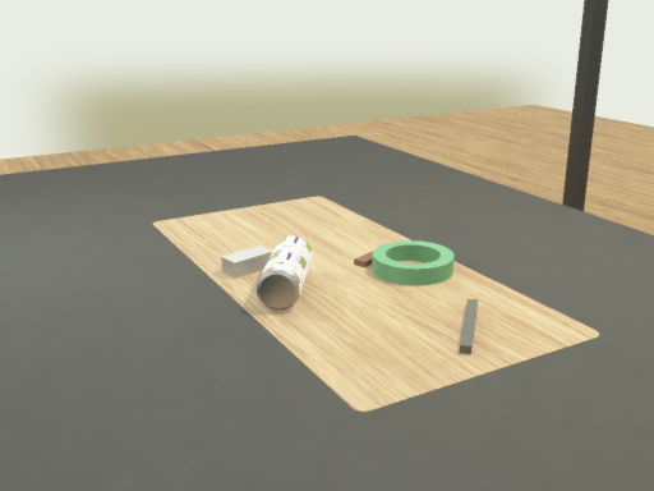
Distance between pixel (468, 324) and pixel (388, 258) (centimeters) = 19
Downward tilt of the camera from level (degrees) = 20
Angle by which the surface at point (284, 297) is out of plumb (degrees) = 0
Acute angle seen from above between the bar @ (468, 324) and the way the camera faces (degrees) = 14
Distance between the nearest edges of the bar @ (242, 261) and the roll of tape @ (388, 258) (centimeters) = 14
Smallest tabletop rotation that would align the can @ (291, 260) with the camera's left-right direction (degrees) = 84
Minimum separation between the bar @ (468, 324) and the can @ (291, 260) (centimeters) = 20
